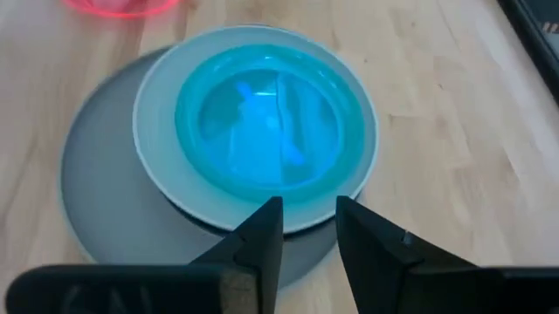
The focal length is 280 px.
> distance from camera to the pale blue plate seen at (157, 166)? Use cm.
19.1 cm
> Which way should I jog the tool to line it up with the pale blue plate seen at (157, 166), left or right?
Left
